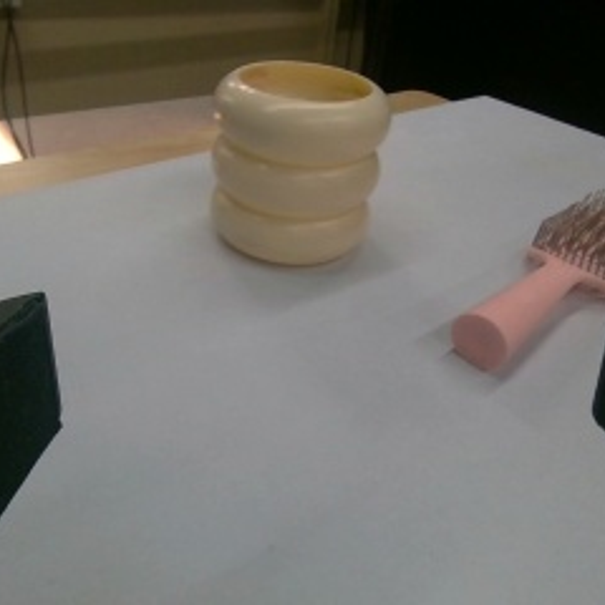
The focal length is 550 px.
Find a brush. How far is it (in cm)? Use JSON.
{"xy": [573, 268], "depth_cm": 31.8}
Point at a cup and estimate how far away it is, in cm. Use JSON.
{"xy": [301, 165], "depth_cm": 29.3}
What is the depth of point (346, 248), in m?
0.34
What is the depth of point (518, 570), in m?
0.19
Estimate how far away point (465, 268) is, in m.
0.35
